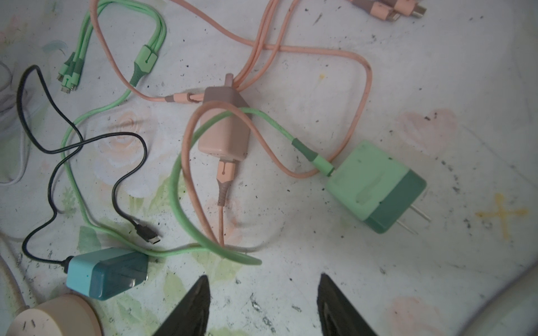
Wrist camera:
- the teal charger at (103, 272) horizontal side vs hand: left
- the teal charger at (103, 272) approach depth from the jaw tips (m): 0.04
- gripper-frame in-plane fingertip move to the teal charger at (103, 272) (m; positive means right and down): (-0.13, 0.04)
